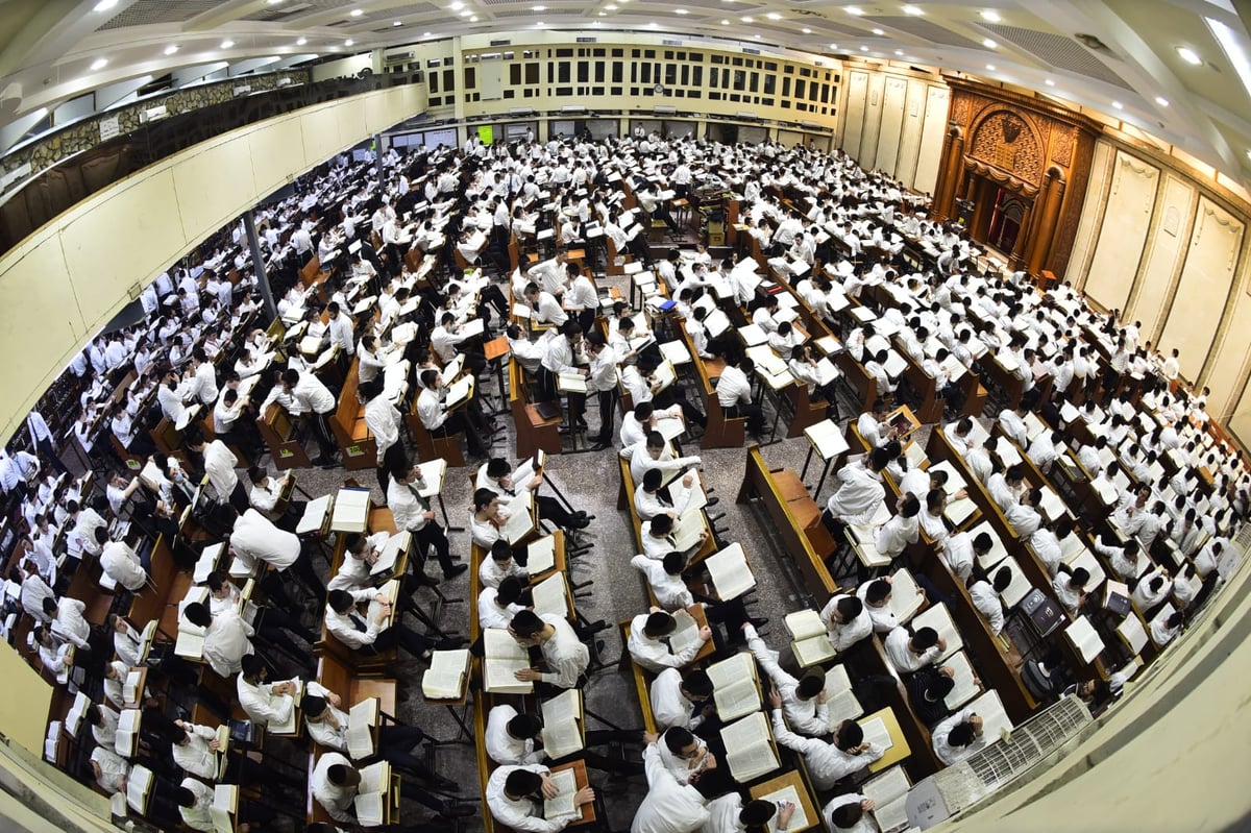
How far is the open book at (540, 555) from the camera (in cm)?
594.5
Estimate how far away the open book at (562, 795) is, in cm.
435.2
